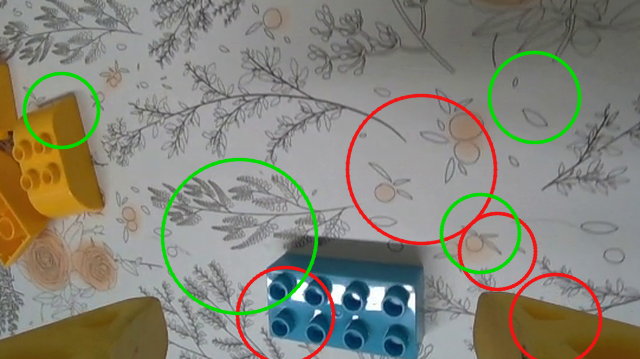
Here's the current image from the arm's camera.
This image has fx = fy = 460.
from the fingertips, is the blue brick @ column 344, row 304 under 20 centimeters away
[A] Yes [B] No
[A]

